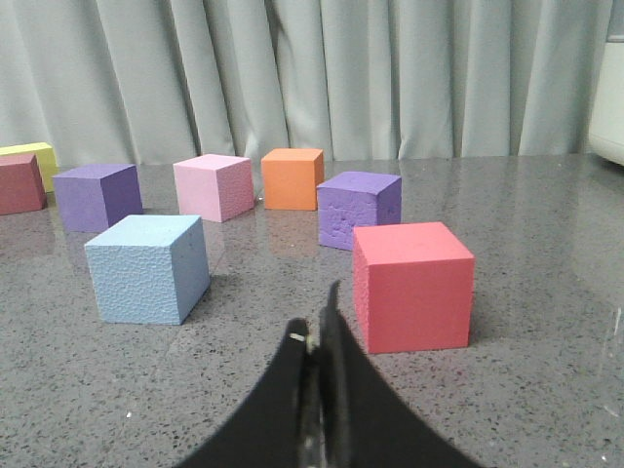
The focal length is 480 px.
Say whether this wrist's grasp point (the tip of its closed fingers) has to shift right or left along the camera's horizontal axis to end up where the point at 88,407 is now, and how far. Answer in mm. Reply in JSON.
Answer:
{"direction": "left", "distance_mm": 121}

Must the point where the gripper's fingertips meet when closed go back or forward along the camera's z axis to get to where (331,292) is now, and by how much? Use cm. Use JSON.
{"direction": "forward", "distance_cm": 2.0}

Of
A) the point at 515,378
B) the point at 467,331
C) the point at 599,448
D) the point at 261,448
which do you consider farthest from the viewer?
the point at 467,331

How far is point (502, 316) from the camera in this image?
1.059 feet

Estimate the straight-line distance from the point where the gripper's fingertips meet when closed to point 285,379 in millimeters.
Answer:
33

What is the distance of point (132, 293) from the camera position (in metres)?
0.327

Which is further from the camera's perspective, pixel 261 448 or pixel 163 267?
pixel 163 267

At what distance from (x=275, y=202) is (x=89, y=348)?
283 millimetres

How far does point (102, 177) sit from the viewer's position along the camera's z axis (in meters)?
0.486

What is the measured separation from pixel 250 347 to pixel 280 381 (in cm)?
22.7

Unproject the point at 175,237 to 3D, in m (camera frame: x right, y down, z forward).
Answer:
(-0.089, 0.010, 0.324)

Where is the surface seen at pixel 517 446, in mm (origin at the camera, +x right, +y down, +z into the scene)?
(95, 102, 221)

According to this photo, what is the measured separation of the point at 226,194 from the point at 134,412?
297 mm

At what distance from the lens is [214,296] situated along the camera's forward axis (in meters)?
0.367

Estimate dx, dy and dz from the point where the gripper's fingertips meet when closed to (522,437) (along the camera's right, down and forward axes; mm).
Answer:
(96, 68, 109)

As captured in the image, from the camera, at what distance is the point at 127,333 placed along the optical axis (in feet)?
1.062

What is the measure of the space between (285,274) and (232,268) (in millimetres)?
48

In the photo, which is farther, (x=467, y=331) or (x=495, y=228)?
(x=495, y=228)

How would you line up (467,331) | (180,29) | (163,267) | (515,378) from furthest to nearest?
(180,29)
(163,267)
(467,331)
(515,378)

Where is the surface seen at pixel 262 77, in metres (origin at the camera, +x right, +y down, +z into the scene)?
(-0.071, -0.223, 0.739)

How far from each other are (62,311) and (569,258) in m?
0.401

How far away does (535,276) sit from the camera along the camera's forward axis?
0.375 meters

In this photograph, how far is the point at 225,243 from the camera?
18.32 inches

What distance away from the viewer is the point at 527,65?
0.709 metres

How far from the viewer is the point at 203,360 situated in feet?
0.961

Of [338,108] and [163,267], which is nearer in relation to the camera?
[163,267]

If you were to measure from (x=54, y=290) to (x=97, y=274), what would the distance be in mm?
92
